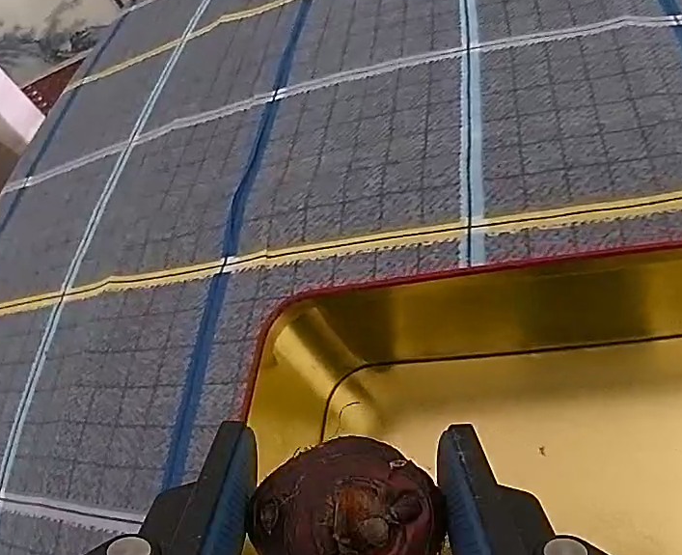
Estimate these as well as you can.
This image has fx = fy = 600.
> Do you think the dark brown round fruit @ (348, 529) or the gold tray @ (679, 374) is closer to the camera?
the dark brown round fruit
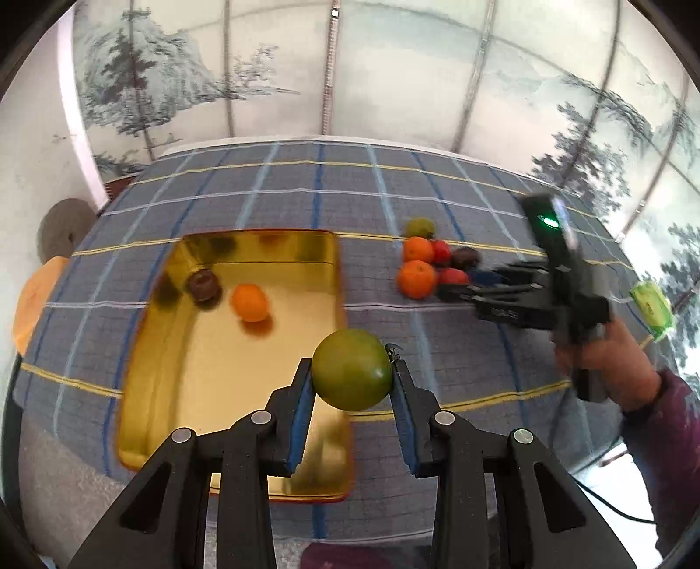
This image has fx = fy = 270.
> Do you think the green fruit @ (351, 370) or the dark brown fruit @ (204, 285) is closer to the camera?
the green fruit
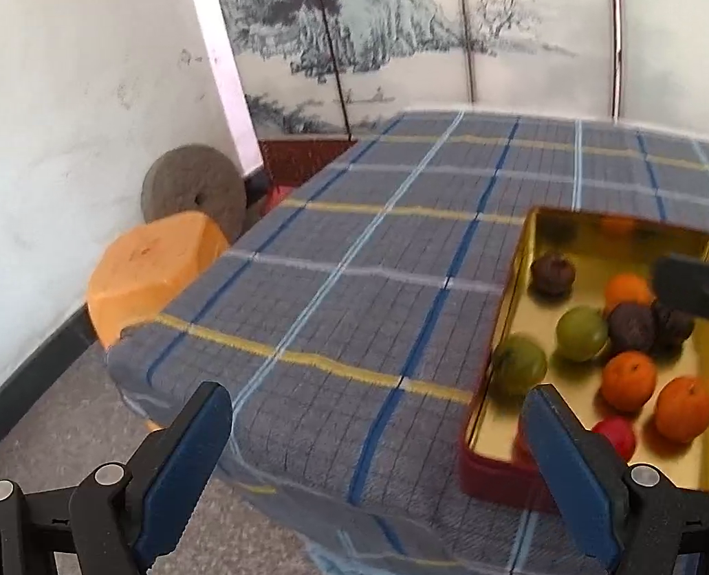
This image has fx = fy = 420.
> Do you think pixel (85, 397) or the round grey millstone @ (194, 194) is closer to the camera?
pixel (85, 397)
